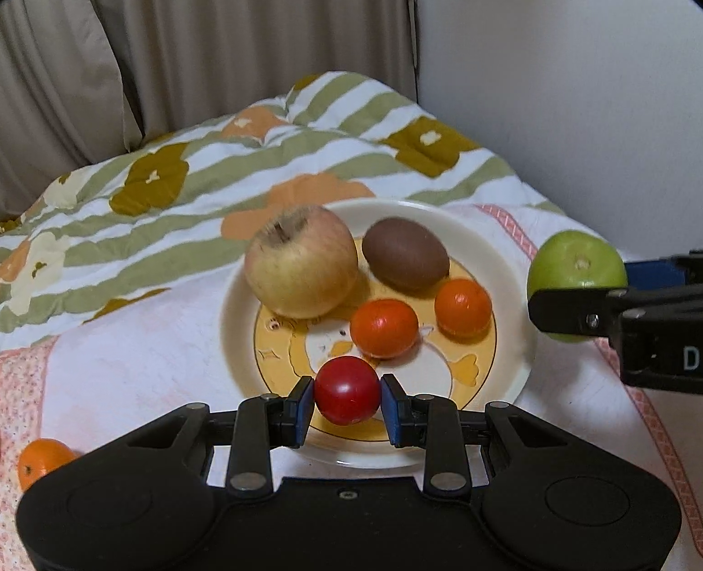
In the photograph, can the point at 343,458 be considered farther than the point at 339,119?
No

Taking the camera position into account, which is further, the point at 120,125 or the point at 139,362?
the point at 120,125

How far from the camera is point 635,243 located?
554 mm

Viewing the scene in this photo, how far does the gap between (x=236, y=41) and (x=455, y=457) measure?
129.4cm

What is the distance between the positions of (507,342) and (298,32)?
1.251 metres

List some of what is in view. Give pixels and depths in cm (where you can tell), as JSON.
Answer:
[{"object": "loose orange", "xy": [42, 459]}, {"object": "pink-white cloth", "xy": [125, 355], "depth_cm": 22.7}, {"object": "cream plate", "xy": [235, 309], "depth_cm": 21.7}, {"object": "brown kiwi", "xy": [404, 254], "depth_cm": 22.3}, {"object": "yellow-pink apple", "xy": [300, 262], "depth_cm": 19.0}, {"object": "small red tomato", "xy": [348, 397], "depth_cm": 13.6}]

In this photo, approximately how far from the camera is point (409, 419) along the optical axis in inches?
4.07

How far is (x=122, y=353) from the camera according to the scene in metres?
0.228

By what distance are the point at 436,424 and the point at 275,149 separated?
74.2cm

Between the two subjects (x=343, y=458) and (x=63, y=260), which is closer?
(x=343, y=458)

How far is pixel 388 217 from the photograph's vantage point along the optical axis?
244mm

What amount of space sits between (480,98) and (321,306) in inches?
39.90

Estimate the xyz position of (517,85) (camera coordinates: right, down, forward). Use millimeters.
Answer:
(449, -554, 728)

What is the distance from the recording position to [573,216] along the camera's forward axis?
0.730m

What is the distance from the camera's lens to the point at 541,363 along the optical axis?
20.1 cm

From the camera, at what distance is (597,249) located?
4.96 inches

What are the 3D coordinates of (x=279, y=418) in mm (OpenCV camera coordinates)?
(-24, 44, 104)

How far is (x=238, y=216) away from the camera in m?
0.620
